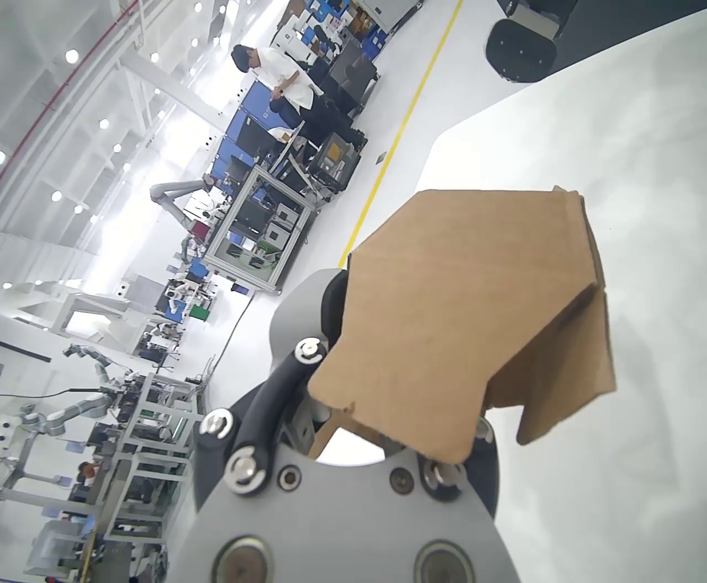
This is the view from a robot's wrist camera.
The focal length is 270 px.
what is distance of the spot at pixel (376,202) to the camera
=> 86.5 in.
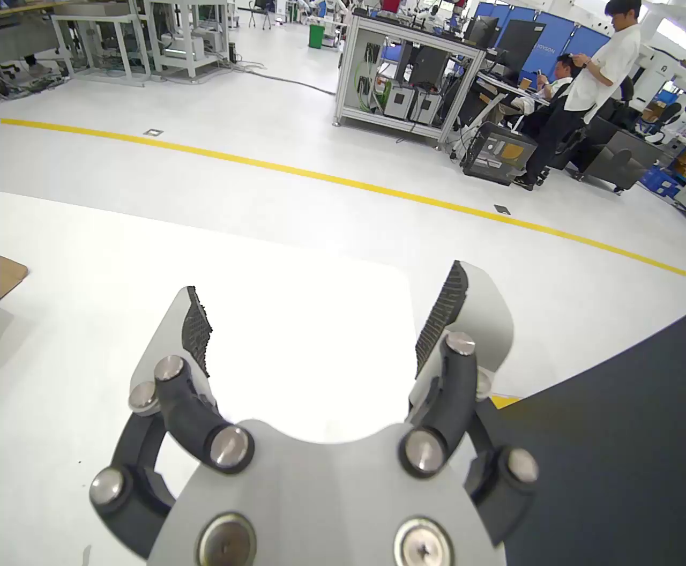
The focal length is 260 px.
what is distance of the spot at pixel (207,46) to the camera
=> 125.1 in.
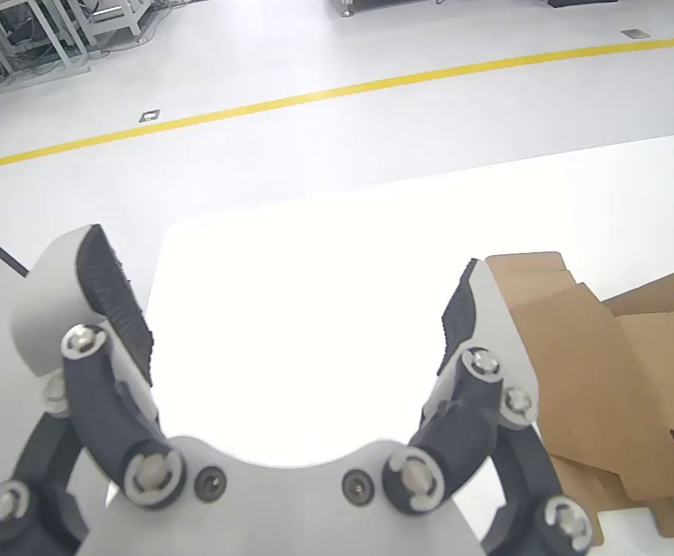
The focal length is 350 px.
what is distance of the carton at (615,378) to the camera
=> 10.5 in.
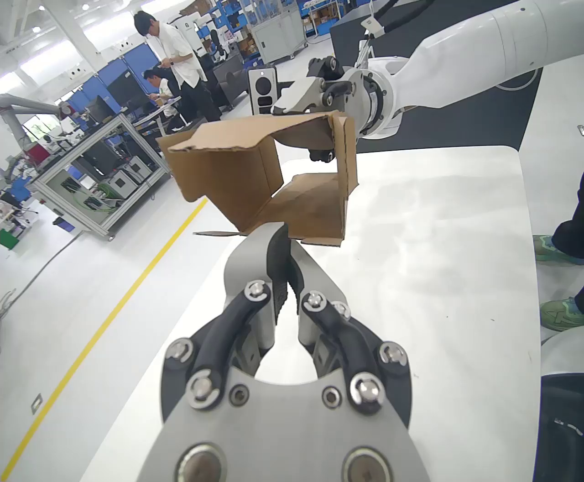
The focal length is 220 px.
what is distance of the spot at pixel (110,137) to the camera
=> 113.6 in.
